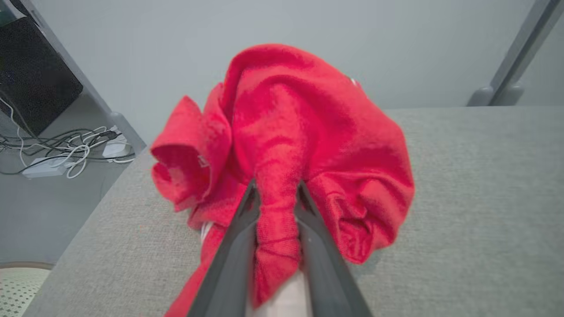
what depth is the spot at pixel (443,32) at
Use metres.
Approximately 0.393 metres.
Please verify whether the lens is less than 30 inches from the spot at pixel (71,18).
Yes.
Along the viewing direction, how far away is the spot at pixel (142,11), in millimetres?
401 millimetres, roughly.
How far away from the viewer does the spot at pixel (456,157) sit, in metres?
0.187 metres, roughly.
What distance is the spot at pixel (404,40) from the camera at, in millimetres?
The spot at pixel (404,40) sits about 410 millimetres away.
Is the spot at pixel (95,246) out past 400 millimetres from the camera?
No.
